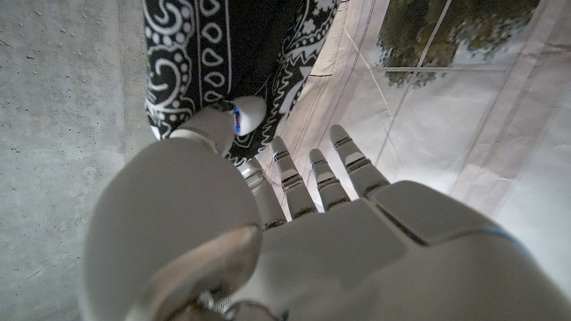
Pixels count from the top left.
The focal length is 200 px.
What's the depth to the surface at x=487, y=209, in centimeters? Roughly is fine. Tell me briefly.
The surface at x=487, y=209 sits 20 cm from the camera.
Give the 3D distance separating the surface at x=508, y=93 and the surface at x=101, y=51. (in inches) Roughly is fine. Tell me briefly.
The surface at x=508, y=93 and the surface at x=101, y=51 are 33 in apart.
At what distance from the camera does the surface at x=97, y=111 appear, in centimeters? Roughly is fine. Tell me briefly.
Seen from the camera, the surface at x=97, y=111 lies at a depth of 60 cm.
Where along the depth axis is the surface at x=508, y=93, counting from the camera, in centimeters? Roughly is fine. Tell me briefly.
The camera is separated from the surface at x=508, y=93 by 19 cm.
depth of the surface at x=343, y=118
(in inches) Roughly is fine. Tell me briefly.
The z-distance from the camera to the surface at x=343, y=118 is 12 in.
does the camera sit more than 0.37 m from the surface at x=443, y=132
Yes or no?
no
